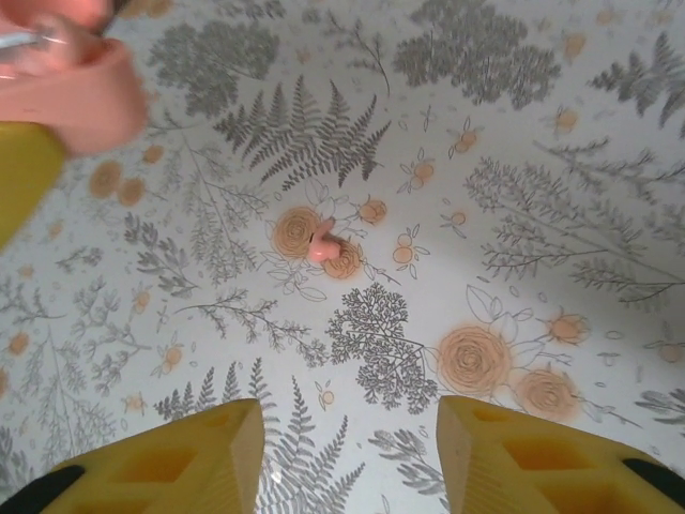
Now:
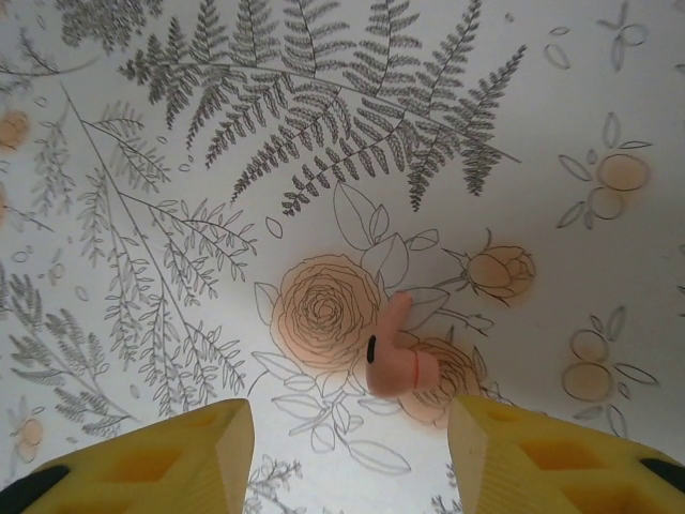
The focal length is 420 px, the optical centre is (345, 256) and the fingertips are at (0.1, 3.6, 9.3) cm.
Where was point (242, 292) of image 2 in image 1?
[259, 225]
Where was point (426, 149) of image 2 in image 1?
[347, 162]
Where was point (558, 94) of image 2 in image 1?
[401, 140]
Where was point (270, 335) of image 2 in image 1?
[270, 243]
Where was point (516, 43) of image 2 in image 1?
[387, 119]
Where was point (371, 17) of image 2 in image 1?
[330, 108]
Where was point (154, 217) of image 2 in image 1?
[221, 193]
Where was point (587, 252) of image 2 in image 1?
[407, 202]
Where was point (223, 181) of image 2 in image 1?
[256, 176]
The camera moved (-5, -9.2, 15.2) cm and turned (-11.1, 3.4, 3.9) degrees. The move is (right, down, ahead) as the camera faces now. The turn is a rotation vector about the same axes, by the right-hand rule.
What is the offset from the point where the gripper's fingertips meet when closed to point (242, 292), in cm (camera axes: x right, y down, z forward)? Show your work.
Same point in image 1: (259, 225)
Lens distortion: small
Without the rotation = (259, 225) rotated by (11.1, -3.4, -3.9) degrees = (224, 147)
Parallax in y = 147 - 292 = -145 px
Pixels from centre = 147 - 256 = -109 px
Depth = (focal length × move down - pixels from centre × move ahead) / parallax = (420 × (-9.2) - (-109) × 15.2) / (-145) = (-3864 - (-1656.8)) / (-145) = -2207.2 / (-145) = 15.2 cm
Right of the camera = (x - centre x) × depth / focal length = (242 - 345) × 15.2 / 420 = -3.7 cm
Down from the camera = (y - centre y) × depth / focal length = (292 - 256) × 15.2 / 420 = 1.3 cm
Offset = (right, down, depth) - fingertips = (-3.7, 1.3, 15.2) - (0.1, 3.6, 9.3) = (-3.8, -2.3, 5.9) cm
Is that point where the fingertips would close? no
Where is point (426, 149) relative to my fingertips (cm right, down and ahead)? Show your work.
Same point in image 1: (347, 162)
Lens distortion: small
Without the rotation = (347, 162) rotated by (11.1, -3.4, -3.9) degrees = (312, 72)
Parallax in x = 312 - 426 = -114 px
Pixels from centre = 312 - 345 = -33 px
Depth = (focal length × move right - pixels from centre × move ahead) / parallax = (420 × (-5) - (-33) × 15.2) / (-114) = (-2100 - (-501.6)) / (-114) = -1598.4 / (-114) = 14.0 cm
Right of the camera = (x - centre x) × depth / focal length = (426 - 345) × 14.0 / 420 = 2.7 cm
Down from the camera = (y - centre y) × depth / focal length = (149 - 256) × 14.0 / 420 = -3.6 cm
Offset = (right, down, depth) - fingertips = (2.7, -3.6, 14.0) - (0.1, 3.6, 9.3) = (2.6, -7.2, 4.7) cm
Is that point where the fingertips would close? no
